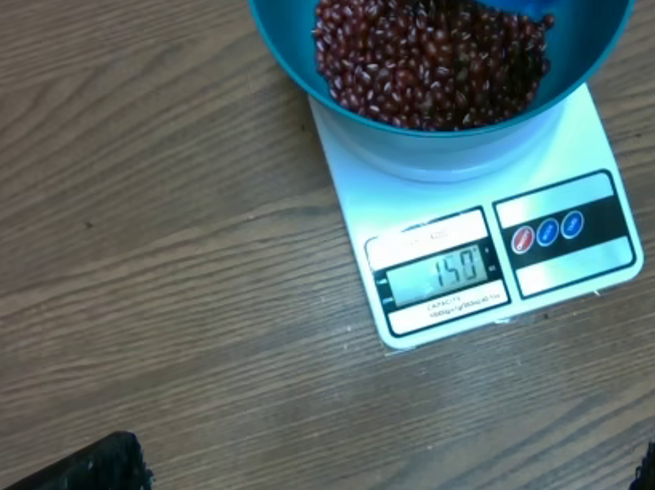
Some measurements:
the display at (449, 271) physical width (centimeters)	2
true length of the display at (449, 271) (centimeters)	5
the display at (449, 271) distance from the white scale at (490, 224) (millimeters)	34
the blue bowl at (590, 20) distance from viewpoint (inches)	10
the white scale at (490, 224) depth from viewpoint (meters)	0.28
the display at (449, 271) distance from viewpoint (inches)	11
